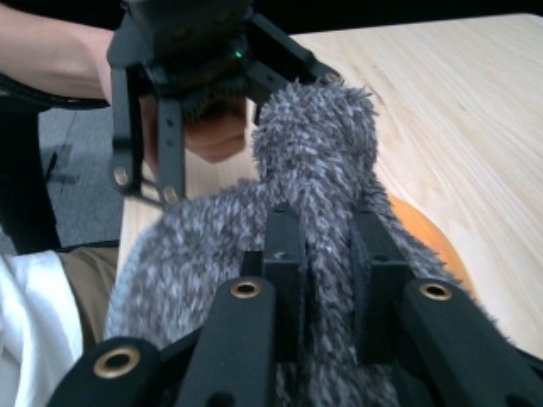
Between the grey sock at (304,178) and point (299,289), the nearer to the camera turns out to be point (299,289).
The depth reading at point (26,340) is 0.273 m.
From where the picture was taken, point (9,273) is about 0.320 m away.
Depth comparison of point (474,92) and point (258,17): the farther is point (474,92).
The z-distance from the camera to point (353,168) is 0.099 m.
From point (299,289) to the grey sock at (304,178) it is 0.031 m.
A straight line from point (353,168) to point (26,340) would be 0.287 m long.
